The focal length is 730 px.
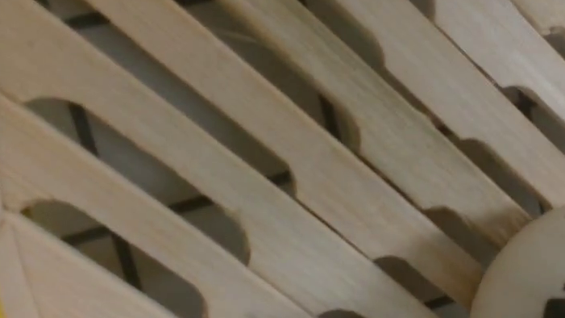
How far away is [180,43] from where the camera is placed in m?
0.128

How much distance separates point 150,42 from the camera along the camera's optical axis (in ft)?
0.415

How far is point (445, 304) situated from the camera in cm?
14.3

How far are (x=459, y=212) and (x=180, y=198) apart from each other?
0.173 ft

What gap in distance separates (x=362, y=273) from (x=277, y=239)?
0.059ft

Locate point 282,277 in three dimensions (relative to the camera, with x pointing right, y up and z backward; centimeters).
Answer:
(0.0, -2.2, -13.4)

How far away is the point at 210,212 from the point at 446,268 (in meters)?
0.047

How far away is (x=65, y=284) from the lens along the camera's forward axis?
4.93 inches

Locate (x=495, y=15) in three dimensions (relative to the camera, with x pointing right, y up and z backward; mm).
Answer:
(41, 28, -139)

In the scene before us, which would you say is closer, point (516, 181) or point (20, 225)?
point (20, 225)

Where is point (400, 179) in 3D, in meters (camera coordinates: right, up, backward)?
(0.022, -0.004, -0.137)

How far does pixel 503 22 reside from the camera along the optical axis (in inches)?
5.49

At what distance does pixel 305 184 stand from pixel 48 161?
43 millimetres

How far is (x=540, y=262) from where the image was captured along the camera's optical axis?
0.392 ft

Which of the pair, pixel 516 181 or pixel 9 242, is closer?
pixel 9 242

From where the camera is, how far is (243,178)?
0.131m

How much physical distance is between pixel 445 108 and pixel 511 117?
1.5 centimetres

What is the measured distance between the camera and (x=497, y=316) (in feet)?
0.406

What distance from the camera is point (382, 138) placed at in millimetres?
136

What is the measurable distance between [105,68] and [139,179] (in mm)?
20
